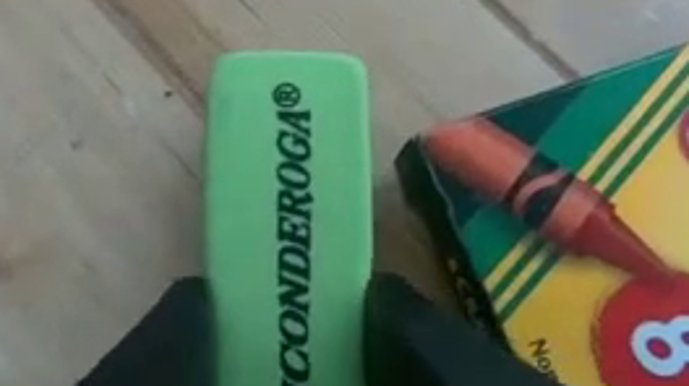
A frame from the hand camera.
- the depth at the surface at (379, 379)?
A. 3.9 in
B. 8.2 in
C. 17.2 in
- A.
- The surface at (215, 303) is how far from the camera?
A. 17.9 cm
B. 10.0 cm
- B.
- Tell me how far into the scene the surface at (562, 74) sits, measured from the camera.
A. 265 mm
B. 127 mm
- B.
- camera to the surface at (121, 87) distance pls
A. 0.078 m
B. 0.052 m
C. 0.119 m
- C.
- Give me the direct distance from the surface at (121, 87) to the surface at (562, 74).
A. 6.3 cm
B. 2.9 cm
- A.
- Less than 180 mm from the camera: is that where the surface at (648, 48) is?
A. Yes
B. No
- A.
